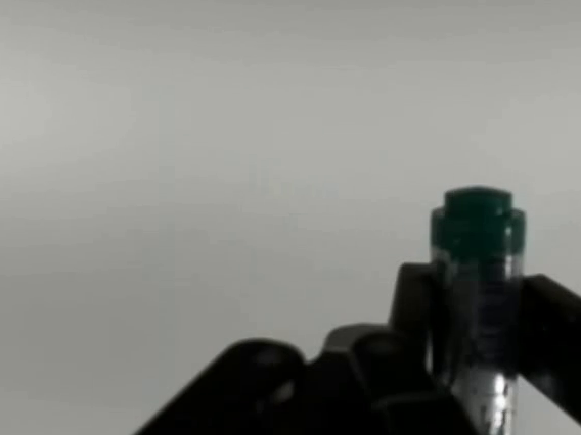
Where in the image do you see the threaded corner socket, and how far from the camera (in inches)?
No threaded corner socket in view
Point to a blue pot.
Not in frame
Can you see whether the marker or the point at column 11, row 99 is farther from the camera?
point at column 11, row 99
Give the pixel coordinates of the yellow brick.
Not found
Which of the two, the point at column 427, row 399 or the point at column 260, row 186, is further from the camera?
point at column 260, row 186
